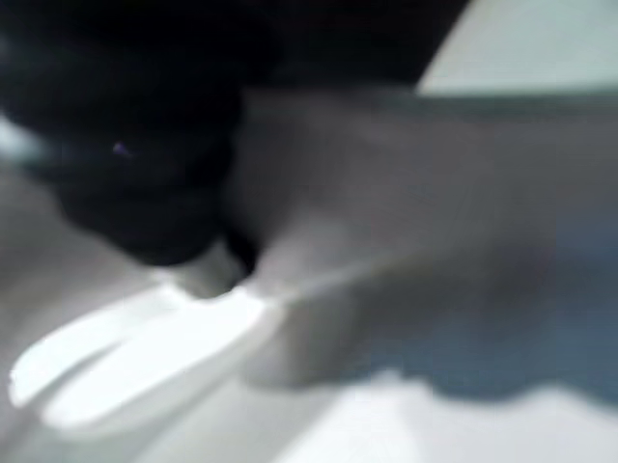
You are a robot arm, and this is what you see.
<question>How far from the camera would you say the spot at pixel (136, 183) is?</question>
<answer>0.060 m</answer>
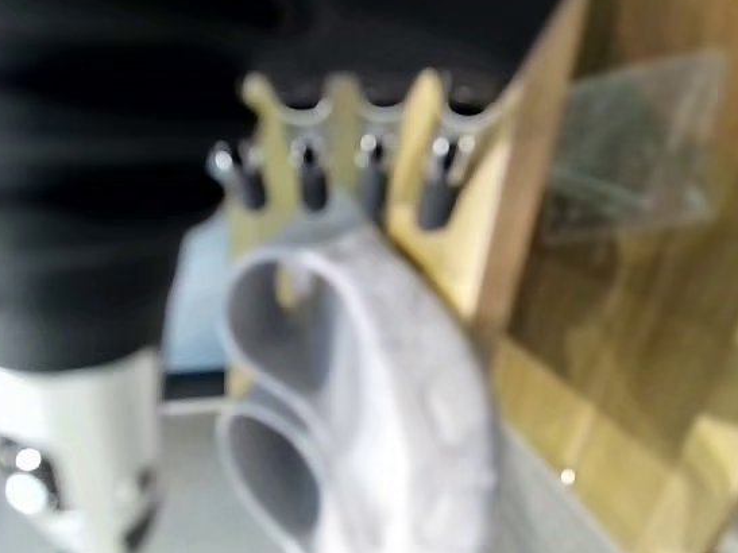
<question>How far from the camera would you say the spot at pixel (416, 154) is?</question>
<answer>0.153 m</answer>
